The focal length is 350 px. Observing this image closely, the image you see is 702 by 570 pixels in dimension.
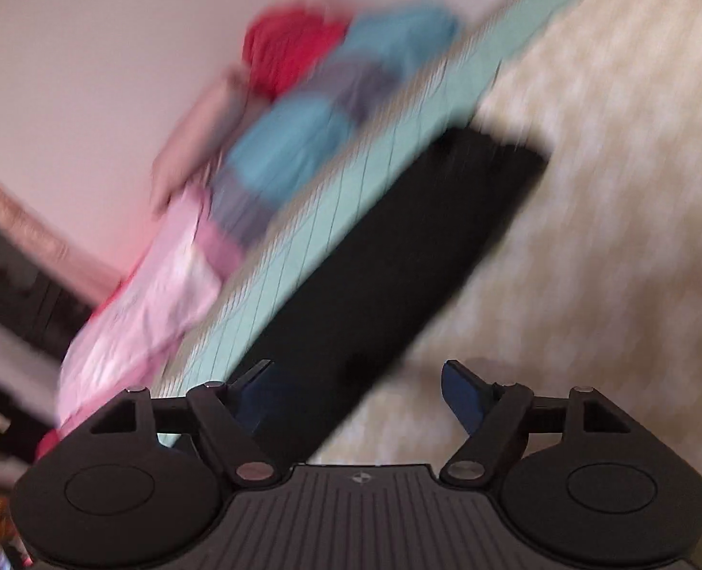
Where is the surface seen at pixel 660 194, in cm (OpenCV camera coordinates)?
(13.3, -3.8, 10.8)

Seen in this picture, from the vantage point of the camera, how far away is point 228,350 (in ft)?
0.958

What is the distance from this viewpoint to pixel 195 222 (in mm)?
807

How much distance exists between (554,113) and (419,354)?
16.3cm

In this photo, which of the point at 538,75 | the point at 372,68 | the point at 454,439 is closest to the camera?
the point at 454,439

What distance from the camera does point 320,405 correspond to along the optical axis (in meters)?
0.191

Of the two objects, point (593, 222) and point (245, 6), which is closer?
point (593, 222)

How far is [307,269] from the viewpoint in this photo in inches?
10.53

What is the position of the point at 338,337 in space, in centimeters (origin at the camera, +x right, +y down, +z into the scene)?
(-0.7, 3.1, 20.9)

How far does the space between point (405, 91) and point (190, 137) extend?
805mm

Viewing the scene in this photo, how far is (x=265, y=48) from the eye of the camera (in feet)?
3.144

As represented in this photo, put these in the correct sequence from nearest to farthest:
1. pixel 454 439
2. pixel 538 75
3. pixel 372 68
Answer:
pixel 454 439 → pixel 538 75 → pixel 372 68

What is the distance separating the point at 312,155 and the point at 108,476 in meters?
0.751

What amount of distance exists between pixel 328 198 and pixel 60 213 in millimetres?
1435

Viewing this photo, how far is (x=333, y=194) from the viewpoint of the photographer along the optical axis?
11.62 inches

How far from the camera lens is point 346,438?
0.551 feet

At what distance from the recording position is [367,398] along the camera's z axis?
6.80 inches

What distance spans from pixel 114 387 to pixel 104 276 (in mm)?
743

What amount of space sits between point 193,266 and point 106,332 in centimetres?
50.6

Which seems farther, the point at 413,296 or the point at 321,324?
the point at 321,324

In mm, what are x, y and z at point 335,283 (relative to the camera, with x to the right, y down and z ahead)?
(-10, -1, 237)

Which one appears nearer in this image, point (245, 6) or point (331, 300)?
point (331, 300)

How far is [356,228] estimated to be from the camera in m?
0.250
